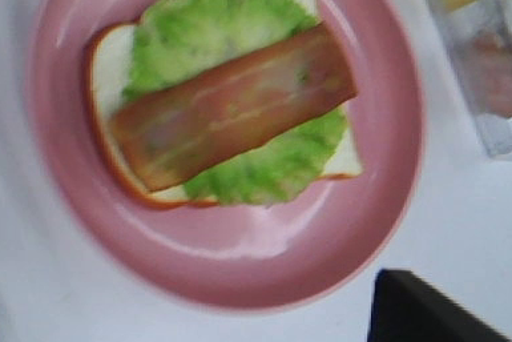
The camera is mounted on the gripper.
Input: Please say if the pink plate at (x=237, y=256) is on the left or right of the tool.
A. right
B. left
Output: A
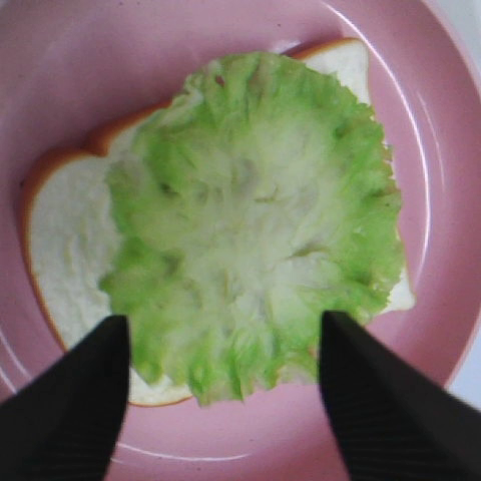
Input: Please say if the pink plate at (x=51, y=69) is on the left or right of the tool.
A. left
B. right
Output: A
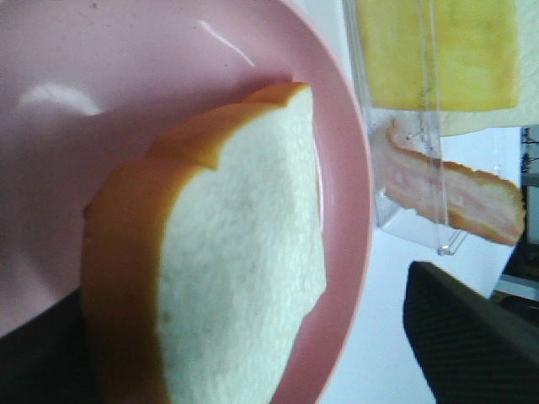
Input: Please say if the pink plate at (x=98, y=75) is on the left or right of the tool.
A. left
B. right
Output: A
